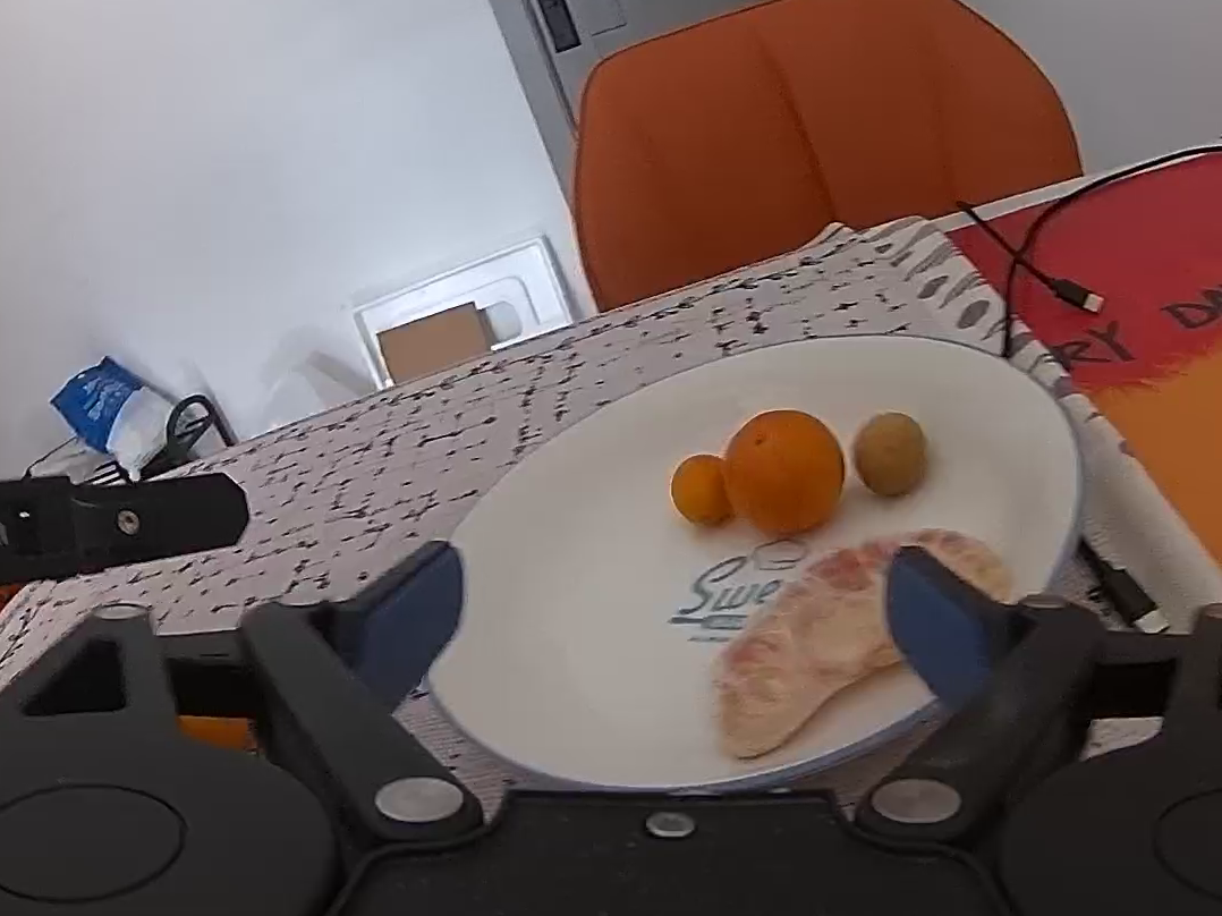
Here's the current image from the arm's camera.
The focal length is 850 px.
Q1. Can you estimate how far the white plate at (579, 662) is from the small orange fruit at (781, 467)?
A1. roughly 8.9 centimeters

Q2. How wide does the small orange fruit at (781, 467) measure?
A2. roughly 3.9 centimeters

